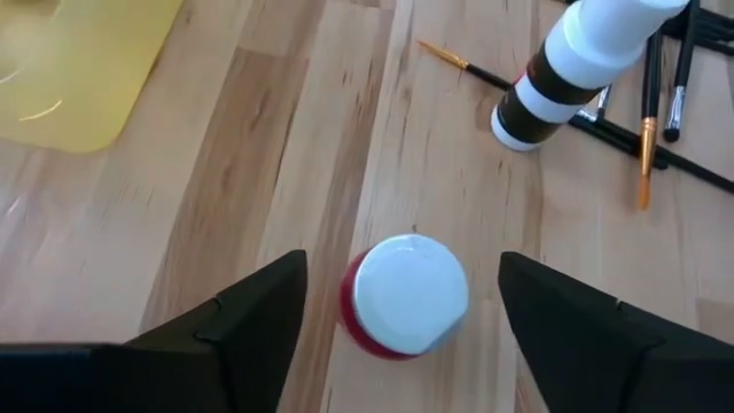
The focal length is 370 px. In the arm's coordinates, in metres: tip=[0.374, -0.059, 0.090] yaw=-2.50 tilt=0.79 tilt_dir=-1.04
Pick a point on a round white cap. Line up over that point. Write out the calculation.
Round white cap: pixel (411, 286)
Going straight down, the gripper lands at: (403, 274)
Error right in the picture ≈ -0.003 m
Error up in the picture ≈ -0.009 m
Picture right, in the arm's axes = (cos(yaw), sin(yaw)) = (cos(-2.50), sin(-2.50)) = (-0.801, -0.598)
Picture up, in the arm's axes = (-sin(yaw), cos(yaw)) = (0.598, -0.801)
Move = error right × picture right + error up × picture up = -0.003 × (-0.801, -0.598) + (-0.009) × (0.598, -0.801) = (-0.003, 0.009) m
Target = tip + move = (0.374, -0.059) + (-0.003, 0.009) = (0.371, -0.050) m
Length of the move = √((-0.003)² + 0.009²) = 0.009 m
Lined up to begin with (within 0.02 m)? 0.009 < 0.02, so yes
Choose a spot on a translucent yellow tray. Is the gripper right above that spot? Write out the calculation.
Translucent yellow tray: pixel (80, 45)
Going straight down, the gripper lands at: (403, 274)
Error right in the picture ≈ -0.128 m
Error up in the picture ≈ 0.096 m
Picture right, in the arm's axes = (cos(yaw), sin(yaw)) = (cos(-2.50), sin(-2.50)) = (-0.801, -0.598)
Picture up, in the arm's axes = (-sin(yaw), cos(yaw)) = (0.598, -0.801)
Move = error right × picture right + error up × picture up = -0.128 × (-0.801, -0.598) + 0.096 × (0.598, -0.801) = (0.160, 0.000) m
Target = tip + move = (0.374, -0.059) + (0.160, 0.000) = (0.534, -0.059) m
Length of the move = √(0.160² + 0.000²) = 0.160 m
Lined up (within 0.02 m)? 0.160 ≥ 0.02, so no
